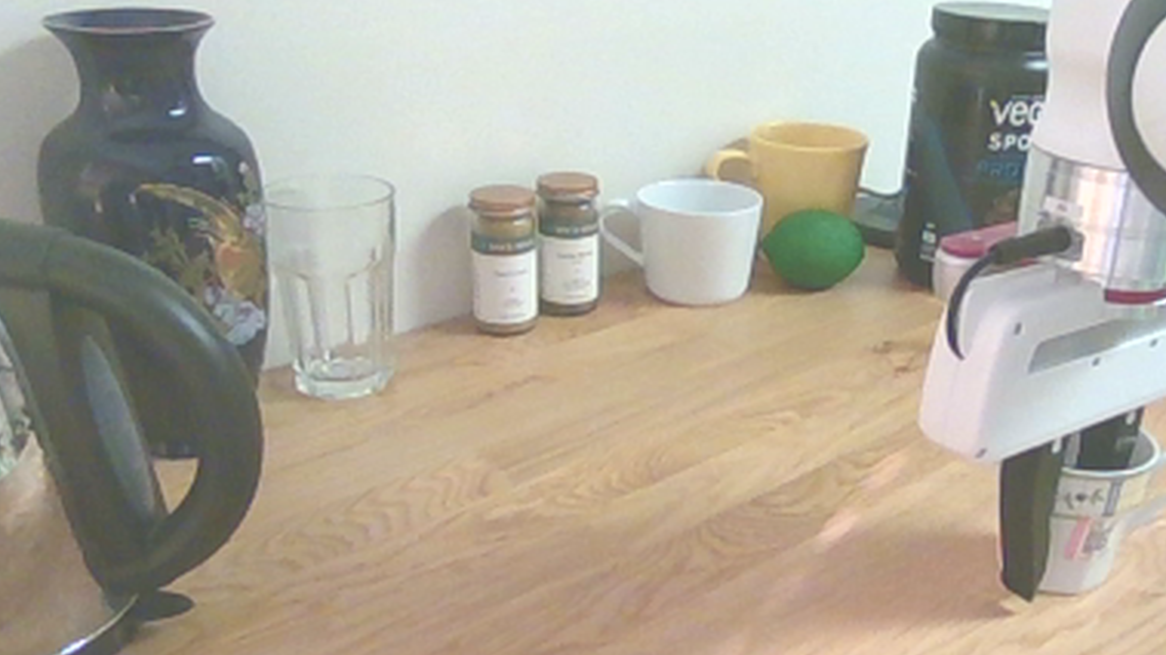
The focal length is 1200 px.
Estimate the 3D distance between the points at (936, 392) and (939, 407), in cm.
0.7
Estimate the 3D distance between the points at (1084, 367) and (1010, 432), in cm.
5.0
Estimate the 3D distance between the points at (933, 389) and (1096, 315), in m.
0.08
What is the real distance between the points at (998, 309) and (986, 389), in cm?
3.4
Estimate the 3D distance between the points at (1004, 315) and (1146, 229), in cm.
7.1
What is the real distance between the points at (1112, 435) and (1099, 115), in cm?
17.6
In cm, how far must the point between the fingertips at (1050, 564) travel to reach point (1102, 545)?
3.0
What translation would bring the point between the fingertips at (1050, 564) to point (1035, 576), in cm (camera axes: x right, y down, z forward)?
-1.6, 0.2, -2.7
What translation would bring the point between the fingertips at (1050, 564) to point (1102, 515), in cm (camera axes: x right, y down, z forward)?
2.5, -2.6, -0.7
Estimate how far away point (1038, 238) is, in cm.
50.7
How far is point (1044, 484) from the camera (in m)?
0.57
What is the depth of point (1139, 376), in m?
0.57
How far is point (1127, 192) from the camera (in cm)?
49.5
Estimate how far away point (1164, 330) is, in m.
0.57
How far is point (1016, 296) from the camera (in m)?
0.49
